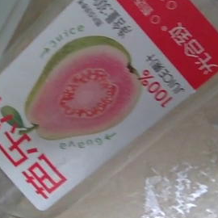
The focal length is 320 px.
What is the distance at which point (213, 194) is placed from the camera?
15.5 centimetres

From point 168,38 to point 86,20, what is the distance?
29 mm

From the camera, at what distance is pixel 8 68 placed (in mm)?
118

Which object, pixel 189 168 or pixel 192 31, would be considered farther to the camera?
pixel 189 168

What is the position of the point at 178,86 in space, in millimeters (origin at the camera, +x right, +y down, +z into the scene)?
(23, -7, 106)

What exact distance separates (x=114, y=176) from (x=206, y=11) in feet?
0.309

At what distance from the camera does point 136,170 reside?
0.161m

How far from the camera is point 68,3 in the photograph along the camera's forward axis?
11.0 centimetres

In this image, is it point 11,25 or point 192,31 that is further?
point 11,25

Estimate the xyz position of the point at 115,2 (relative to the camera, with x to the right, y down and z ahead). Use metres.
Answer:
(0.002, -0.036, 0.105)

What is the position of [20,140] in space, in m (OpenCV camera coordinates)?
(-0.033, 0.012, 0.119)

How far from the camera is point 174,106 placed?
10.7 centimetres

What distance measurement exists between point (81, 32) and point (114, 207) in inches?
3.83

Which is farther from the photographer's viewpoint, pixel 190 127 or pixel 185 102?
pixel 190 127

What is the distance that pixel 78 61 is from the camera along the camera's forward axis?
11.0 centimetres

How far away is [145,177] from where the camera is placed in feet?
0.526

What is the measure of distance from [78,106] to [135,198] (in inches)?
2.85

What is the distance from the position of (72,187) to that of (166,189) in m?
0.058

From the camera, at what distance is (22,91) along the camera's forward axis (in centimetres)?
11.7

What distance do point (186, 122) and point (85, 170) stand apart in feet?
0.196

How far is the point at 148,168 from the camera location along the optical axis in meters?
0.159
